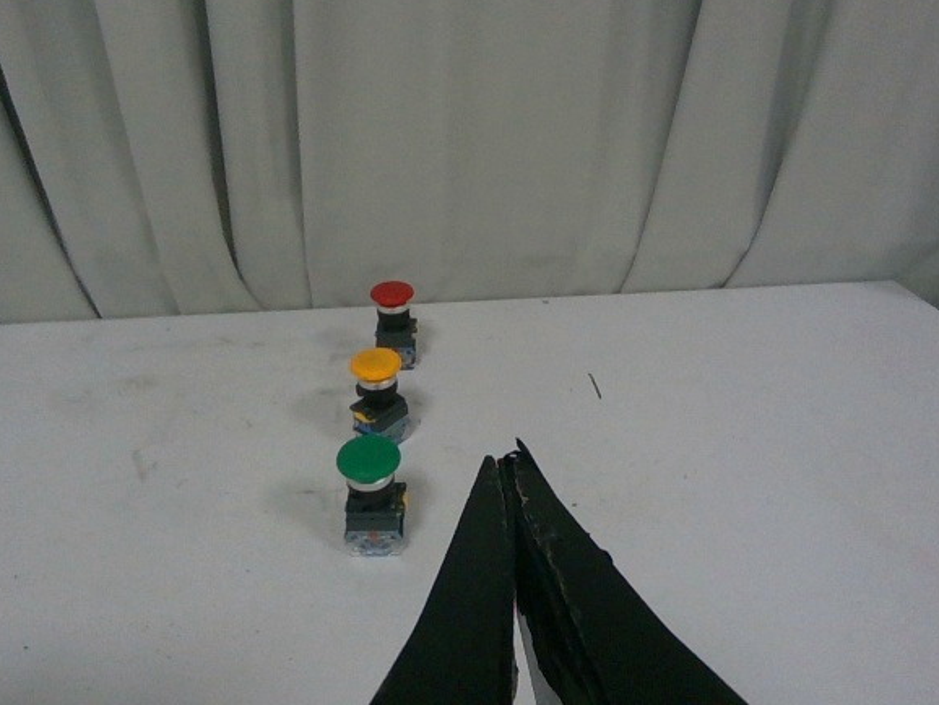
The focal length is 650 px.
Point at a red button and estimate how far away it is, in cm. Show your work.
Position in the image: (392, 319)
Endpoints: (375, 326), (416, 322)
Size in pixels = sqrt((416 - 375)^2 + (326 - 322)^2) = 41 px
Actual size ≈ 3.6 cm
Depth = focal length * actual size / size in pixels = 650 * 3.6 / 41 = 57.1 cm
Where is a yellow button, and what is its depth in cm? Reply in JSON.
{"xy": [379, 387], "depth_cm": 46.7}
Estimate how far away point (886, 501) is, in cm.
44.4
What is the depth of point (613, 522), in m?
0.435
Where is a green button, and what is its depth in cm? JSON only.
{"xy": [371, 494], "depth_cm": 38.1}
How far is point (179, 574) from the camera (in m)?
0.407
